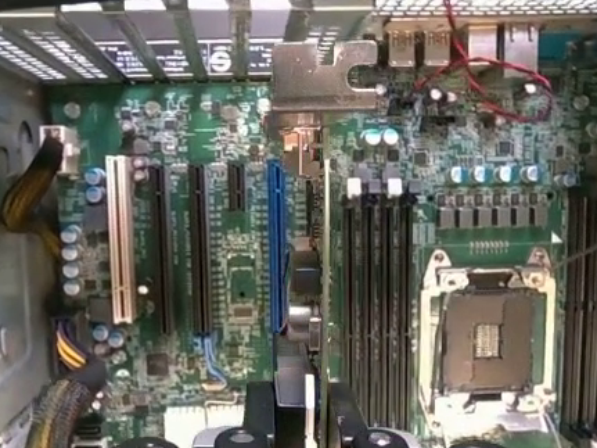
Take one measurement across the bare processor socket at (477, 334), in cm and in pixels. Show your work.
Actual size: about 7.7 cm
Edges: (419, 334), (554, 334)
Apparent size = 554 - 419 = 135 px
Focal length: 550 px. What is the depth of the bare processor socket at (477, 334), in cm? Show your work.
Distance from the camera = focal length * actual size / apparent size = 550 * 7.7 / 135 = 31.4 cm
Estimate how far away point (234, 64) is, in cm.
25.2
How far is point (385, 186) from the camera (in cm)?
27.8
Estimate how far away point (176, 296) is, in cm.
29.3
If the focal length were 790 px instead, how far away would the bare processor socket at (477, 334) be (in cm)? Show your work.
Distance from the camera = focal length * actual size / apparent size = 790 * 7.7 / 135 = 45.1 cm
